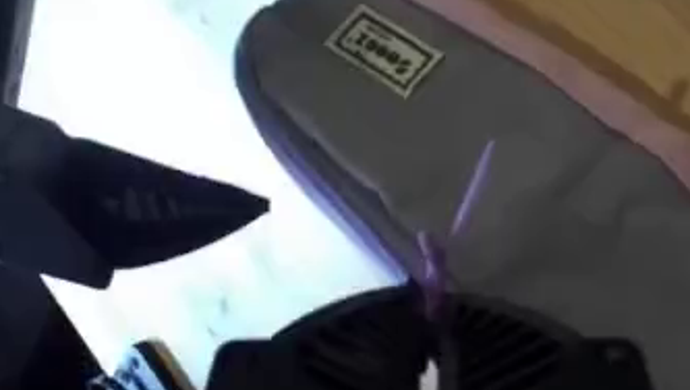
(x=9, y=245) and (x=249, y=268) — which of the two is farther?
(x=249, y=268)

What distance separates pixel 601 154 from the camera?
231 millimetres

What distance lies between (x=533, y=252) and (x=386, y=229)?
0.04 metres

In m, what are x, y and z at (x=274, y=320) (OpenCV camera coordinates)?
(-0.039, 0.071, 0.430)

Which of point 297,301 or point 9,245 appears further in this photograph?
point 297,301

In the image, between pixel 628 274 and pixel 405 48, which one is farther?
pixel 405 48

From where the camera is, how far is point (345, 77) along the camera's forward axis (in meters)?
0.26

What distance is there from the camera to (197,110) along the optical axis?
1.433 feet

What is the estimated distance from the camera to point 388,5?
275 mm

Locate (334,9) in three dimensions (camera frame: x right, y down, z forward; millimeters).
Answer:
(-3, -66, 277)

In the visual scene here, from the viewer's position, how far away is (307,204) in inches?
15.50

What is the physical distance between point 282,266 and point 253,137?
0.231ft

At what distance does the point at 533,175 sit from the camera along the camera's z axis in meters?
0.23

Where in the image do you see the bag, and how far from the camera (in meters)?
[581,243], 0.219 meters

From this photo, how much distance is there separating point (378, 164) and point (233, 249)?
0.22 metres

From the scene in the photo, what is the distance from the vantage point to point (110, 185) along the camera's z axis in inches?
10.99

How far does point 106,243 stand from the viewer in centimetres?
28.0

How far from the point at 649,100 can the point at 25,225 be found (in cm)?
22.1
